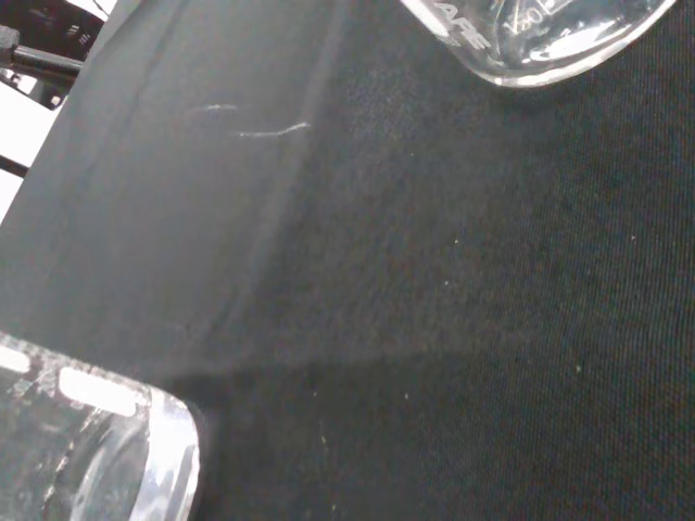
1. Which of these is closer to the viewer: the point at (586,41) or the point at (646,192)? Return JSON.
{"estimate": "point at (646,192)"}
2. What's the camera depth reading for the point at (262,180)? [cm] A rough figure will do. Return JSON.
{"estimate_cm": 24}
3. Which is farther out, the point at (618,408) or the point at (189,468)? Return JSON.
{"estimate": "point at (189,468)"}
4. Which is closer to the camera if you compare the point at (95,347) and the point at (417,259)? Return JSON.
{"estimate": "point at (417,259)"}
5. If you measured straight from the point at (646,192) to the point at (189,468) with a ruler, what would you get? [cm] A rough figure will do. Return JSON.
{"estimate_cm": 13}
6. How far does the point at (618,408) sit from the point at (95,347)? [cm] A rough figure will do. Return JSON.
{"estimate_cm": 24}
